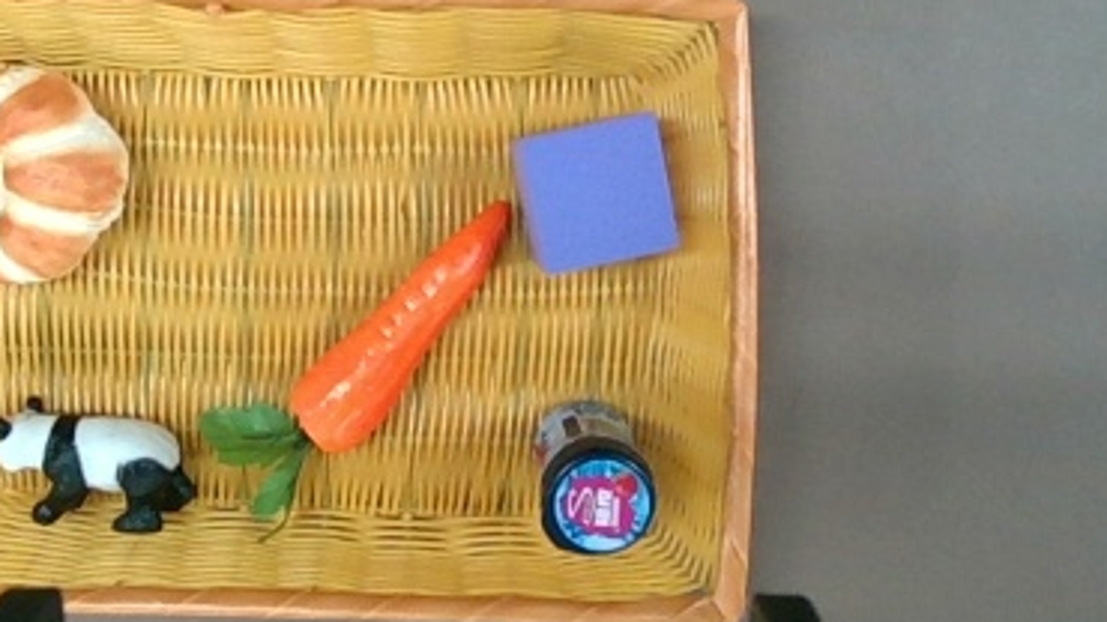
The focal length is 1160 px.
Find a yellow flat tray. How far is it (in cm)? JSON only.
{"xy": [291, 94], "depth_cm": 55.7}
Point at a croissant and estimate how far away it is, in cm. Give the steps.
Pixel: (37, 174)
Opposite edges: (36, 283), (46, 71)
Span in pixels = sqrt((46 - 36)**2 + (283 - 71)**2) = 212 px
Physical span ~ 9.6 cm
Distance from the camera = focal length * physical span / span in pixels = 1160 * 9.6 / 212 = 52.5 cm
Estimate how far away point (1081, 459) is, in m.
0.584
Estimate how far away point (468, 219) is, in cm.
56.5
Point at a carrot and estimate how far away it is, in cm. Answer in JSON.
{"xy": [402, 327], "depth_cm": 53.6}
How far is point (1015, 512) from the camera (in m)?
0.585
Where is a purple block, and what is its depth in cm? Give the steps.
Pixel: (596, 192)
Opposite edges: (522, 206), (672, 181)
Span in pixels = sqrt((672 - 522)**2 + (206 - 181)**2) = 152 px
Physical span ~ 6.6 cm
Distance from the camera = focal length * physical span / span in pixels = 1160 * 6.6 / 152 = 50.4 cm
